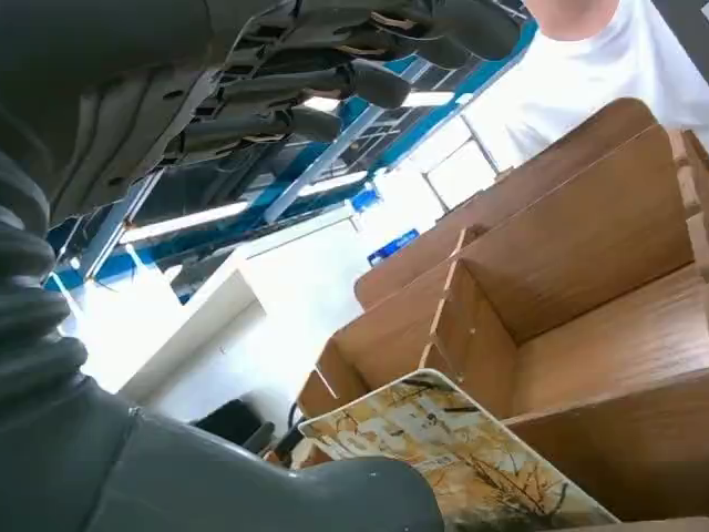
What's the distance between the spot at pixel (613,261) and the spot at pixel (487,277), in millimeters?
Looks like 54mm.
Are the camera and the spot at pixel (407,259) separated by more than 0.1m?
yes
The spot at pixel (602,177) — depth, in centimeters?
Roughly 17.6cm from the viewpoint.
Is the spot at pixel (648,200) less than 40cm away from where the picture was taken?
yes
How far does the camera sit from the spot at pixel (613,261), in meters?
Depth: 0.185m.
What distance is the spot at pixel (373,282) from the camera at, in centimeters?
28.4cm.
